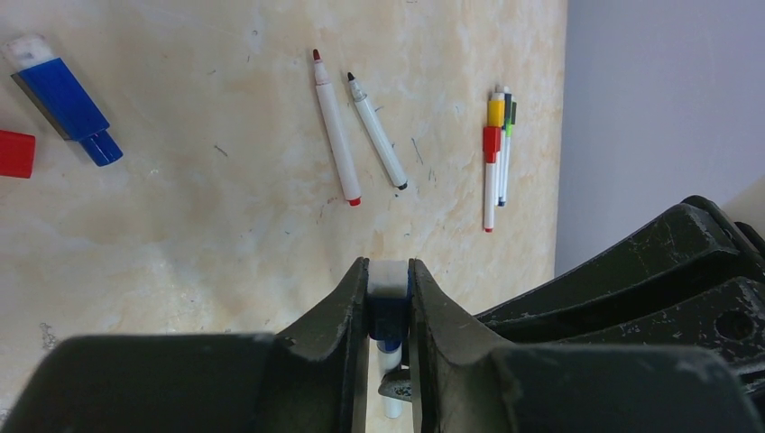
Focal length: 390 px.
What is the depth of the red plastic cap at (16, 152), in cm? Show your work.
Actual size ≈ 1.2 cm
Edge pixels: (14, 176), (18, 133)
Size in pixels = √((18 − 14)² + (176 − 133)²) = 43 px
Distance from the camera = focal length × actual size ÷ size in pixels = 390 × 1.2 ÷ 43 = 10.9 cm
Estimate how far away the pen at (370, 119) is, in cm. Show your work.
Actual size ≈ 8.4 cm
Edge pixels: (348, 73), (403, 189)
Size in pixels = √((403 − 348)² + (189 − 73)²) = 128 px
Distance from the camera = focal length × actual size ÷ size in pixels = 390 × 8.4 ÷ 128 = 25.6 cm
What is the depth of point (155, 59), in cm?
14.5
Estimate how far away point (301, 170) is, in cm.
20.7
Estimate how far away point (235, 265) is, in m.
0.185
